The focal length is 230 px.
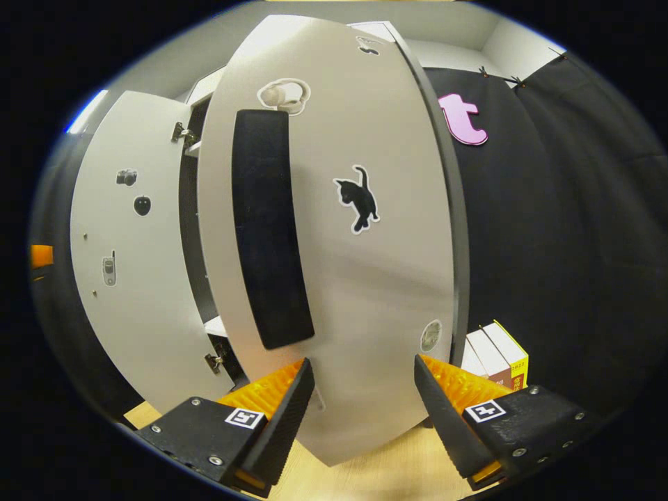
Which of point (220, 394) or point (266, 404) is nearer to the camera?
point (266, 404)

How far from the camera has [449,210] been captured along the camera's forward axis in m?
0.24

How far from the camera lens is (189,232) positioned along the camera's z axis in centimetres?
42.2

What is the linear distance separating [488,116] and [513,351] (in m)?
0.97

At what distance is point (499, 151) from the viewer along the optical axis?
2.005 feet

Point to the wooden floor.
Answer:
(362,480)

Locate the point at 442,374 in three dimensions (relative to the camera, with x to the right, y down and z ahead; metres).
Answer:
(0.062, 0.083, 0.101)

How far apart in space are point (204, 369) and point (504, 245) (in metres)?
1.02

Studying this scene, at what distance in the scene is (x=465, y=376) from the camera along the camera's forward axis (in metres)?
0.09

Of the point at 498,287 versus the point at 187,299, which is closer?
the point at 187,299

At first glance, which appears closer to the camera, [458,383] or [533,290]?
[458,383]

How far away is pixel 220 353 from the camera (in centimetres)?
44.4

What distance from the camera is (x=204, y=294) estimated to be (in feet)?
1.49

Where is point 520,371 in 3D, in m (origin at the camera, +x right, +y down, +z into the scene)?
(0.321, 0.244, 0.230)

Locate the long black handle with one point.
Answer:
(268,229)

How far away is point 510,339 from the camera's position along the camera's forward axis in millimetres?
298

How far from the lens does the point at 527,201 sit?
60.3 cm

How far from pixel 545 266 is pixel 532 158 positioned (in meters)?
0.52

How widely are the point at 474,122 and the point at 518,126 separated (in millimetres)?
239
